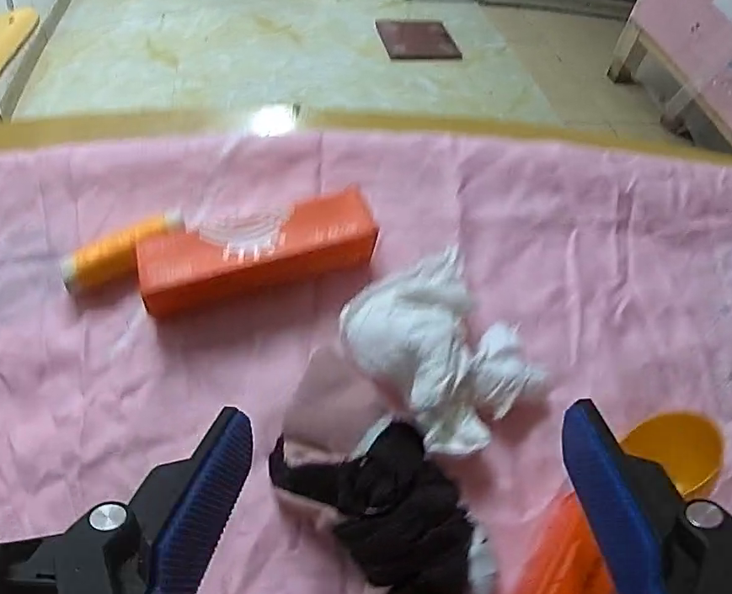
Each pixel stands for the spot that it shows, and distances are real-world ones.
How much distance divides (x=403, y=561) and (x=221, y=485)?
0.063 meters

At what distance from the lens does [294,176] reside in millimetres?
236

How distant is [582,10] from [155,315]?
247.2 cm

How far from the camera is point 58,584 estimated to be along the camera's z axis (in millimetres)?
57

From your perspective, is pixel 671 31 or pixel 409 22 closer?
pixel 671 31

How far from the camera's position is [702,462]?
153mm

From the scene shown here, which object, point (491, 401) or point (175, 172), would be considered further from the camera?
point (175, 172)

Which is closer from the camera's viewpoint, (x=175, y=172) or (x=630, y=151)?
(x=175, y=172)

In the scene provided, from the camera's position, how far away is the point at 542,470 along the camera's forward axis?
17.5cm

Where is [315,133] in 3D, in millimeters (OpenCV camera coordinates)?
(-26, -81, 247)

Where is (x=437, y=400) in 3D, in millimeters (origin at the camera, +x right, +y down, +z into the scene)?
(23, 33, 163)

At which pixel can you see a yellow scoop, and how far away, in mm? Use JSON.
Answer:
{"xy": [675, 454], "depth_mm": 166}

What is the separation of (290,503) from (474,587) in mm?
63

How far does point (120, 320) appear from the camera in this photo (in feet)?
0.630

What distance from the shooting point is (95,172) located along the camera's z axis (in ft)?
0.741

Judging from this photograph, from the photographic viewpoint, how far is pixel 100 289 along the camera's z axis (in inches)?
7.79

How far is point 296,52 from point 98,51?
760 mm

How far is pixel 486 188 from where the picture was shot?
0.240m

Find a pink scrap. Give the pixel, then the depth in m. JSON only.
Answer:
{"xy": [329, 395], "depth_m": 0.152}

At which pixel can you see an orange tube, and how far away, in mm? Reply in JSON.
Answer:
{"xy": [119, 252], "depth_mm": 194}

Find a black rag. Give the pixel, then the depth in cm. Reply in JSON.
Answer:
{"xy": [401, 517], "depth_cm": 13.3}
